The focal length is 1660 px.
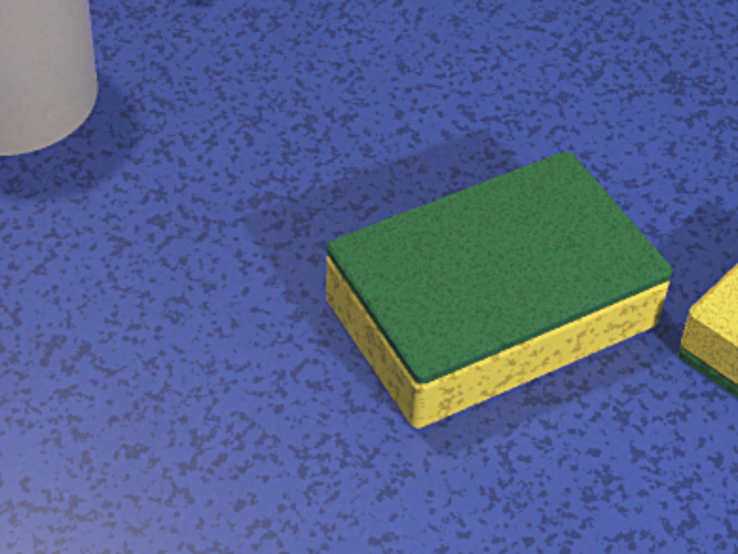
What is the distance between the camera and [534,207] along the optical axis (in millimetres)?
611

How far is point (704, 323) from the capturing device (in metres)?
0.586

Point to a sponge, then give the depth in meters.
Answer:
(494, 285), 0.586 meters

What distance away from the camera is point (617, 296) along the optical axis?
587 millimetres

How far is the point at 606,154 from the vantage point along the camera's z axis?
2.215 ft

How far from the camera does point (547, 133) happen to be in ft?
2.237

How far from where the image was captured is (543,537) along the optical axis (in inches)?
21.99

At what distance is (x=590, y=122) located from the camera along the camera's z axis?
2.254 feet

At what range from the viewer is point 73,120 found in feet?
2.193
